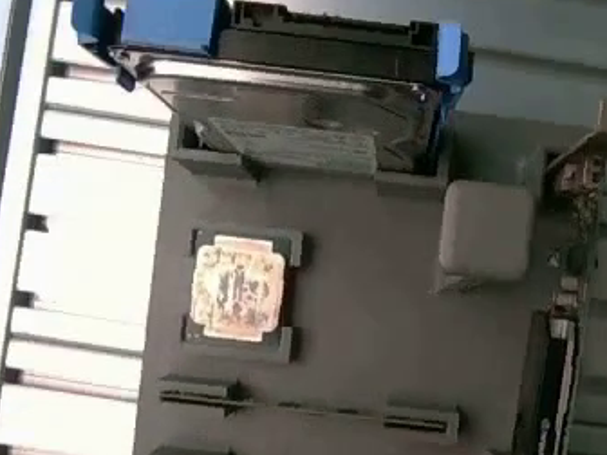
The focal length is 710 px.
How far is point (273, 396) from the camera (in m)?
0.36
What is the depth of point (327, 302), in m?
0.36
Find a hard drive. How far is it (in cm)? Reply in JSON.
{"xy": [279, 89], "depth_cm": 21.8}
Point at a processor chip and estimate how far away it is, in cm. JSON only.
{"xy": [239, 271], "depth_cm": 34.3}
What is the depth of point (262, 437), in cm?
35.6
